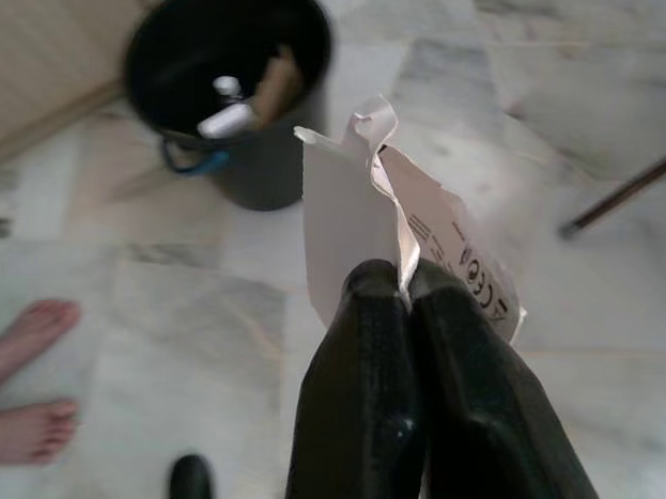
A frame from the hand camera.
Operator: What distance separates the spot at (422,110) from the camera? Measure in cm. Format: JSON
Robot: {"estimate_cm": 88.0}
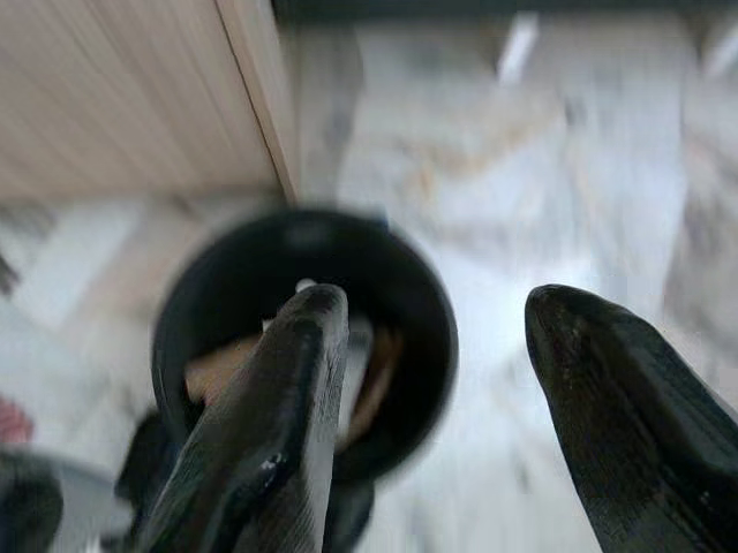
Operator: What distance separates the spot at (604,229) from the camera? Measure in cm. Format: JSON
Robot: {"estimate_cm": 80.3}
